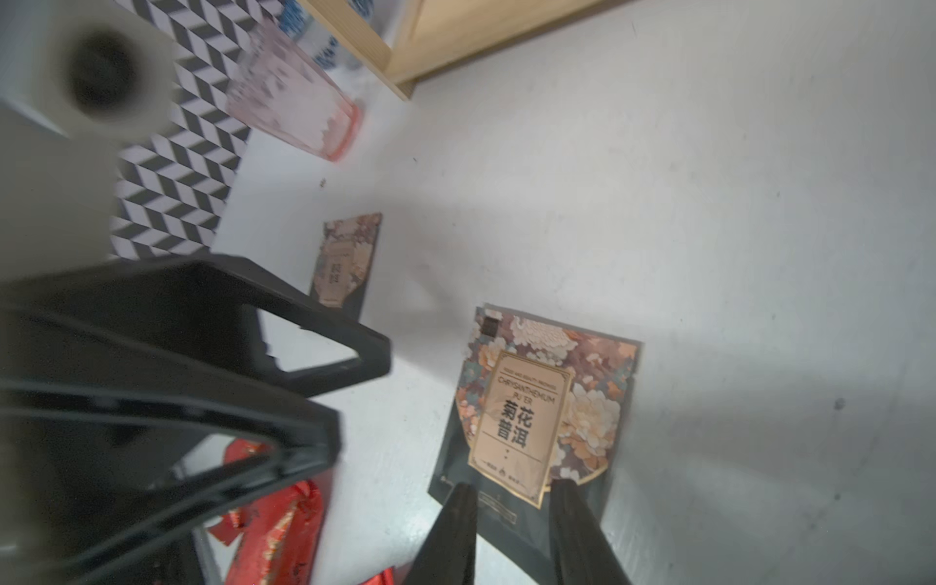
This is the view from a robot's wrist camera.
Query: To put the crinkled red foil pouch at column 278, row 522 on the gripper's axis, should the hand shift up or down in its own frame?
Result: Down.
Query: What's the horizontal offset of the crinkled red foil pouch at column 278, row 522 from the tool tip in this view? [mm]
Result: 122 millimetres to the left.
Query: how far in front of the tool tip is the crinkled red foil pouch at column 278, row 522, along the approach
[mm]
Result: Approx. 52 millimetres.
